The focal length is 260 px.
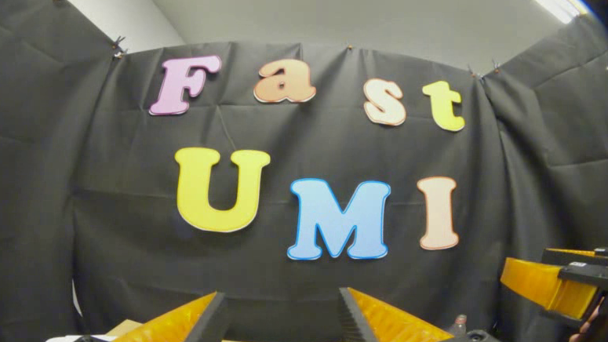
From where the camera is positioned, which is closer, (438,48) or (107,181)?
(107,181)

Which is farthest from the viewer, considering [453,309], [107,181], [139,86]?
[139,86]

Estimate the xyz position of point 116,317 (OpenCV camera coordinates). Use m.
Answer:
(-0.786, 0.705, 0.662)

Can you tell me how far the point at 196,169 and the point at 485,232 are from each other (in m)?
1.060

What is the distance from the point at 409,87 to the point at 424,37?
167.3cm

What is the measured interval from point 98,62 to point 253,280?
1.373 m

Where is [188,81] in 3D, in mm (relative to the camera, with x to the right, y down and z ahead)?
(-488, -448, 941)

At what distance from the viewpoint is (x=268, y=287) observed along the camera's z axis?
0.776 metres

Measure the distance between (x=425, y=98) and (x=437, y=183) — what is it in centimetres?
43.7

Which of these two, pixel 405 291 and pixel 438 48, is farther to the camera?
pixel 438 48

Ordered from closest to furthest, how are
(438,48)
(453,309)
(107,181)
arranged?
(453,309) < (107,181) < (438,48)

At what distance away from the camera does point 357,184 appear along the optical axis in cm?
87.1

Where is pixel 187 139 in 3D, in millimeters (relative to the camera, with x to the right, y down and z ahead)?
(-442, -144, 880)

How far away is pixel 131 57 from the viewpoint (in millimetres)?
943

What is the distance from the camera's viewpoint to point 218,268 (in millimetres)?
774

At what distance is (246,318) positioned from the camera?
2.441 ft

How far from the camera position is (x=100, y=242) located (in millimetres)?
721

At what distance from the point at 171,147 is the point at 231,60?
1.657 ft

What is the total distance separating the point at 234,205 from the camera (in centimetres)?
84.0

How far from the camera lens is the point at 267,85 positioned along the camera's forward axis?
0.963 m

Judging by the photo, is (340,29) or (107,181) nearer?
(107,181)

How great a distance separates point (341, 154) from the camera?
0.897m

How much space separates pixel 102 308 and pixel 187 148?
35.90 inches
